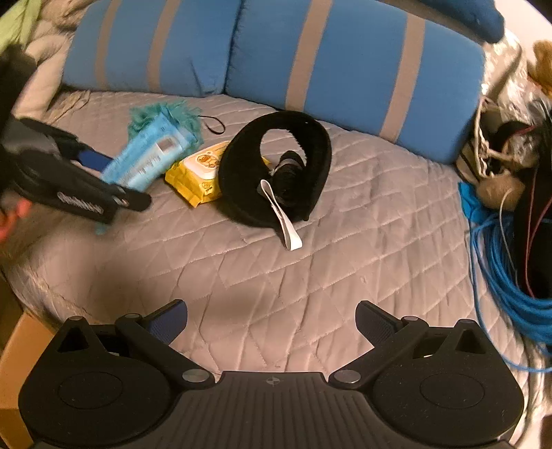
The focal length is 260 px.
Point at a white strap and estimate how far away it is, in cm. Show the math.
Location: (285, 218)
Opposite edges: (264, 179), (296, 249)
Span in the image = sqrt((296 - 264)^2 + (249 - 179)^2) = 77 px
Real span ≈ 9.5 cm
Depth = focal length * real span / span in the image = 260 * 9.5 / 77 = 32.1 cm
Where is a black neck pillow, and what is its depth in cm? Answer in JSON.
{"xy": [242, 183], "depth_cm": 31.5}
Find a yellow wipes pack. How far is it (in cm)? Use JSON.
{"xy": [198, 173], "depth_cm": 32.2}
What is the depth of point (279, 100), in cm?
53.5
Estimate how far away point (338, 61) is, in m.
0.439
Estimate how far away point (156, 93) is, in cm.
59.1
